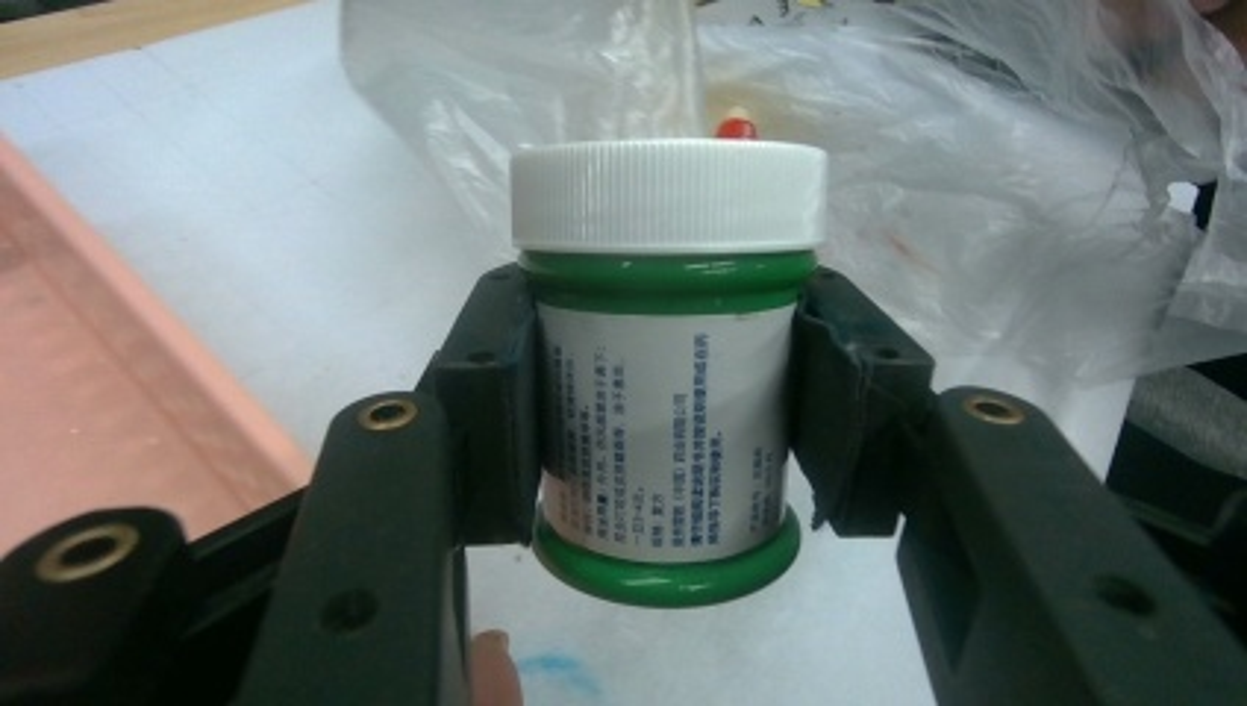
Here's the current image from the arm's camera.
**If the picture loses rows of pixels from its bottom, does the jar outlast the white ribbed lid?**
no

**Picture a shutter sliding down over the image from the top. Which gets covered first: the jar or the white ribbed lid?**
the white ribbed lid

